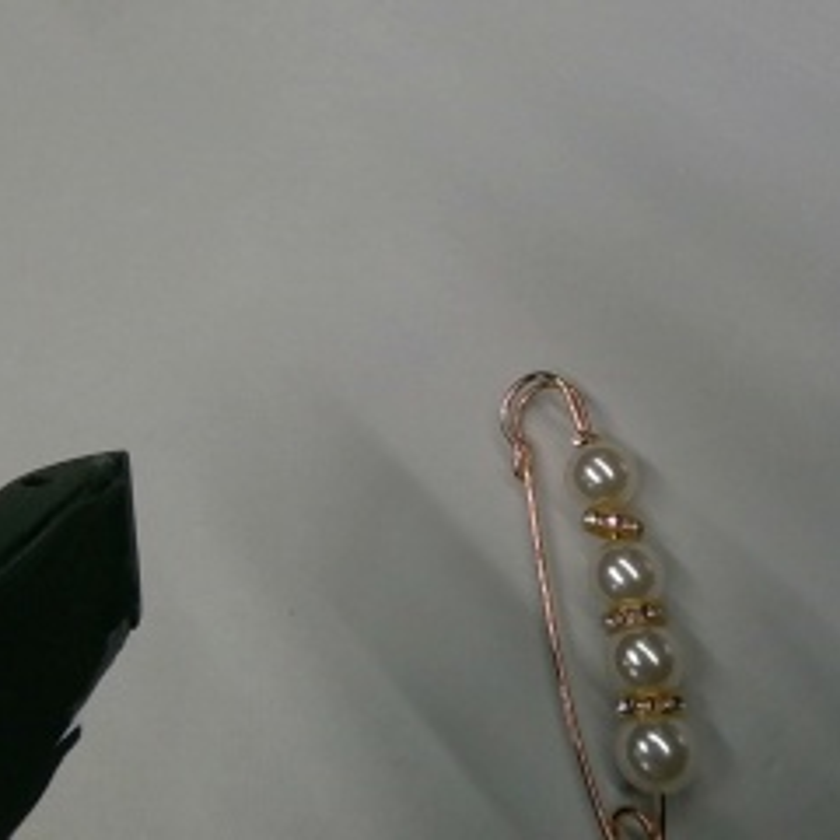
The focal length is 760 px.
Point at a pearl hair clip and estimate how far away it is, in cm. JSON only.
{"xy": [652, 743], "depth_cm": 11.0}
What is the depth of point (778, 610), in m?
0.114
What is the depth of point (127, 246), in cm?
16.9
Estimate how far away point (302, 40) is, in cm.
17.7
